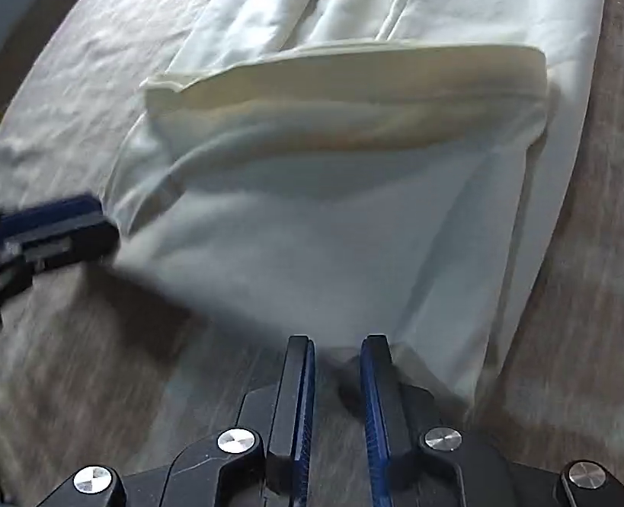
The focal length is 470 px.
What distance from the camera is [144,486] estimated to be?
7.1 cm

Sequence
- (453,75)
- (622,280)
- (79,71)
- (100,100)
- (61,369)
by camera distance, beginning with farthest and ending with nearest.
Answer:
(79,71), (100,100), (61,369), (453,75), (622,280)

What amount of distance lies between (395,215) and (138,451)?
129mm

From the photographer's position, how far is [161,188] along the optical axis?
0.177m

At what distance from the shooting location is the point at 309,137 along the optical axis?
0.470ft

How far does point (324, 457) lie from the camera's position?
0.414ft

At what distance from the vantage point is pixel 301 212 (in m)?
0.142

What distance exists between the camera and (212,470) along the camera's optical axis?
0.072 m

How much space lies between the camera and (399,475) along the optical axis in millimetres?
74

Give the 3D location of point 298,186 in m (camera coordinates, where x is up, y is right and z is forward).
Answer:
(0.021, -0.004, 0.145)

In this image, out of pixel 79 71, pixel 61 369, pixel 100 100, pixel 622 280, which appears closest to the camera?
pixel 622 280

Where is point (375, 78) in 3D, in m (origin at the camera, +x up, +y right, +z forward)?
(0.052, 0.019, 0.131)

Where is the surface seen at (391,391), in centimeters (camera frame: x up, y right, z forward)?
(-2.9, 1.7, 9.5)

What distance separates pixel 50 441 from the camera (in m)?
0.185

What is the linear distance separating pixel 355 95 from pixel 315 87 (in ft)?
0.045

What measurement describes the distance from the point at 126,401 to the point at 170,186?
0.088m

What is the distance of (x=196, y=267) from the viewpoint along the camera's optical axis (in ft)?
0.513

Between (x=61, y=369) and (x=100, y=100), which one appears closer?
(x=61, y=369)

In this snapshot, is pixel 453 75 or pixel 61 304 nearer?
pixel 453 75

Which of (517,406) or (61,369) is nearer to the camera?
(517,406)

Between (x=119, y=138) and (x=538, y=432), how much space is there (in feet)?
0.798

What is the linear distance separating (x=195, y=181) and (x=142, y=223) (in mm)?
34

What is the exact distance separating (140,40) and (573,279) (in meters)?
0.303
